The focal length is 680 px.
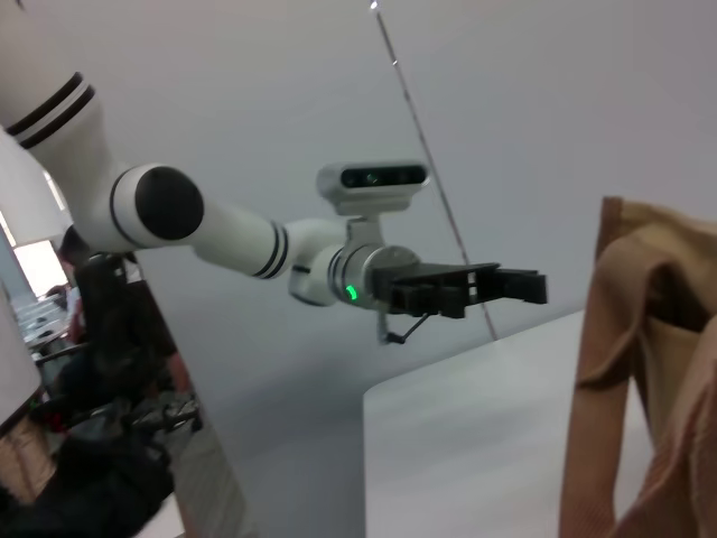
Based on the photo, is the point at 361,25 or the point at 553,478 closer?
the point at 553,478

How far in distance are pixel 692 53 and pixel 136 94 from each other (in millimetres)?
673

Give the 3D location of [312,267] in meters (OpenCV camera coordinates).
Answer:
(-0.052, -0.003, 0.647)

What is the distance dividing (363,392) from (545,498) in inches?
15.46

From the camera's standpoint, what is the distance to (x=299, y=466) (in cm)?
92.6

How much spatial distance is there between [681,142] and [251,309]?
58.5cm

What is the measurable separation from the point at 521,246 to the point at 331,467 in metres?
0.394

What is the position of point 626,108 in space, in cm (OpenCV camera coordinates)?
(32.2, -20.1, 84.5)

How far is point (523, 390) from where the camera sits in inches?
29.32

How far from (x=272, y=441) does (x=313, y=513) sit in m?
0.121

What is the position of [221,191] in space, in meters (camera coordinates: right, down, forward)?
(-0.179, -0.098, 0.840)

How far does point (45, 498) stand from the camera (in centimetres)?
108.9

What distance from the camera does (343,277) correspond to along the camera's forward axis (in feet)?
1.966

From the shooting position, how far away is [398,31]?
0.819 metres

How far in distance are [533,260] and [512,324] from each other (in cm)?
9.1

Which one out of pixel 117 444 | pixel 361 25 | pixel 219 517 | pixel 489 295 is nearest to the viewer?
pixel 489 295

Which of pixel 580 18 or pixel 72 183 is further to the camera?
pixel 580 18

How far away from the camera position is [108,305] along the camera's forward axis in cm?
241.9

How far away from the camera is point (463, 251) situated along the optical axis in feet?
2.896

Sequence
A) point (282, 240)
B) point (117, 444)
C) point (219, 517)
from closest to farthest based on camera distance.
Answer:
point (282, 240) < point (117, 444) < point (219, 517)

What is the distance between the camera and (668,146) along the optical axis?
86.1 cm

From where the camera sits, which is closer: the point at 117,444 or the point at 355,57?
the point at 355,57

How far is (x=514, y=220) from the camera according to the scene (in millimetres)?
873
